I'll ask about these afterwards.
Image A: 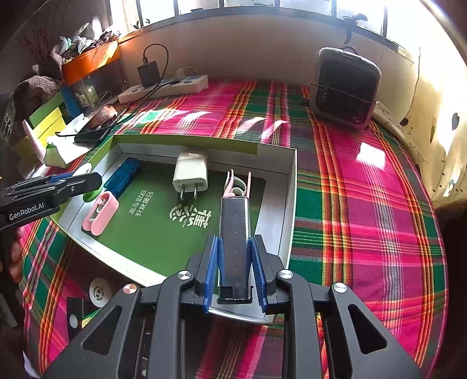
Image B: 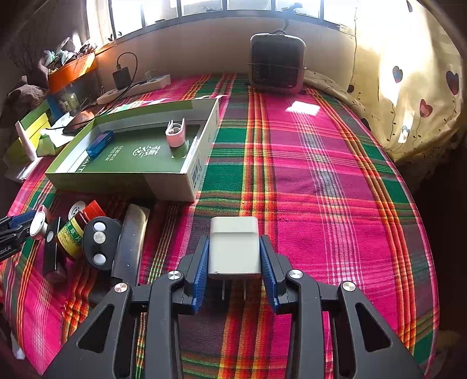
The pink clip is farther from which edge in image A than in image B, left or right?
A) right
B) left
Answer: A) right
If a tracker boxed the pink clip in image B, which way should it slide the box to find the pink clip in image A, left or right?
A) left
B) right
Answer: A) left
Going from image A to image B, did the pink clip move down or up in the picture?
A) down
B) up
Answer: B) up
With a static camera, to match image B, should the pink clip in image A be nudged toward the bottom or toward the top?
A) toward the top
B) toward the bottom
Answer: A) toward the top
